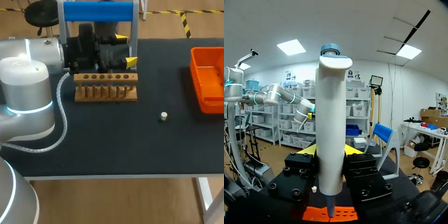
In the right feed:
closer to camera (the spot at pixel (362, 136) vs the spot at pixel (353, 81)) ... spot at pixel (362, 136)
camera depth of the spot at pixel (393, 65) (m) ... 2.6
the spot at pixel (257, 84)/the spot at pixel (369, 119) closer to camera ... spot at pixel (369, 119)
